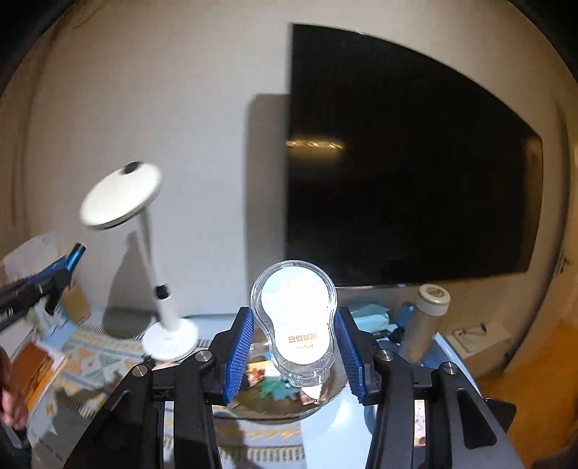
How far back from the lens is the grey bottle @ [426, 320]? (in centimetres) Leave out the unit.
35
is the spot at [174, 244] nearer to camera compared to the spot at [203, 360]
No.
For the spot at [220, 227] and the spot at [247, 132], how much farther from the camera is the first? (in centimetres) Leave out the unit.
7
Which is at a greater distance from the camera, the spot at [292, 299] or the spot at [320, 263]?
spot at [320, 263]
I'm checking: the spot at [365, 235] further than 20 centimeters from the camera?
Yes.
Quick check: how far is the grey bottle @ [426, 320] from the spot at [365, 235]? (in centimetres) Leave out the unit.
21
